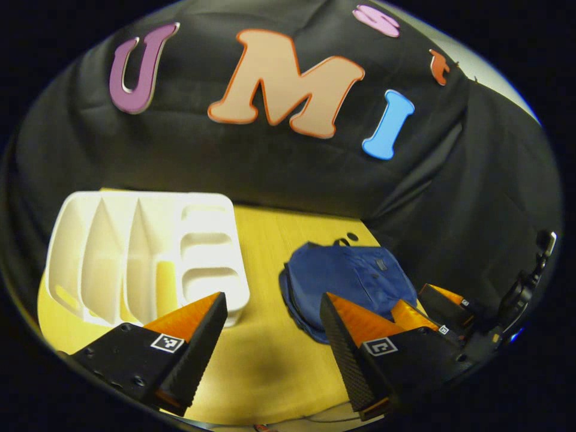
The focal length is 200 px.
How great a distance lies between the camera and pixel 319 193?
2.102 feet

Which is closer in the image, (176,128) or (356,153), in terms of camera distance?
(176,128)

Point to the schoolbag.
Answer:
(343, 276)

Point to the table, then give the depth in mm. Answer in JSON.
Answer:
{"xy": [265, 240], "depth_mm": 560}

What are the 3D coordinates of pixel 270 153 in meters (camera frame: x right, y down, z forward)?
(-0.048, -0.196, 0.505)

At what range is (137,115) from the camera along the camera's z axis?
0.996 ft

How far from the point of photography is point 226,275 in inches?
10.65

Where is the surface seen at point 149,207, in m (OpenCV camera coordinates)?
(-0.264, -0.020, 0.298)

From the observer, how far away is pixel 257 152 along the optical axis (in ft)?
1.615

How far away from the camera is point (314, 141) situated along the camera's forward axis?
0.501 m

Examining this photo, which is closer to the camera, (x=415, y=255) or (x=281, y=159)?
(x=281, y=159)

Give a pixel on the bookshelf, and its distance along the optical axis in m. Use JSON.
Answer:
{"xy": [145, 252], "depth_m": 0.315}

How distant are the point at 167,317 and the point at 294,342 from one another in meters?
0.344

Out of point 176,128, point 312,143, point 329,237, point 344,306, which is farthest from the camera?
point 329,237

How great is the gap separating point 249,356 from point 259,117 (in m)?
0.599

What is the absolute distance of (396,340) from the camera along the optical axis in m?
0.059

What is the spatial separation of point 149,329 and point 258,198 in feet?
1.848

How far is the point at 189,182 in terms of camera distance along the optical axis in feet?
1.676

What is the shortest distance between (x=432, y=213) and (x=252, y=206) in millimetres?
803

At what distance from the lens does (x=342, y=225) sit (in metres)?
0.785
